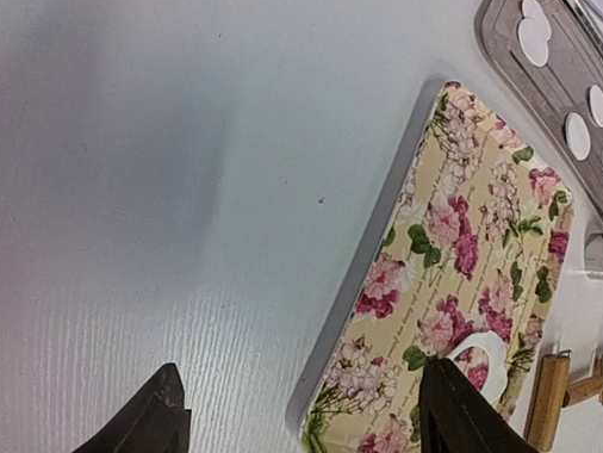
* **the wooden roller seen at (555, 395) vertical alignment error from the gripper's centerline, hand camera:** down: 24.2 cm
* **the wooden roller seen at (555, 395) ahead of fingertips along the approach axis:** 12.9 cm
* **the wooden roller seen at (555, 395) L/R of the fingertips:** right
